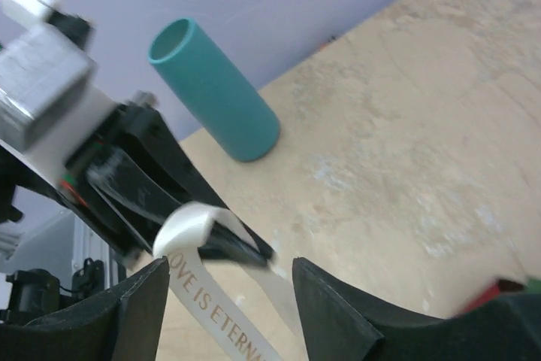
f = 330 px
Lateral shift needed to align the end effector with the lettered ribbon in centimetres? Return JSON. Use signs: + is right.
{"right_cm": -2.3}
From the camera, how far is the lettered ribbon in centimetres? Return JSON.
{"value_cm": 16.0}
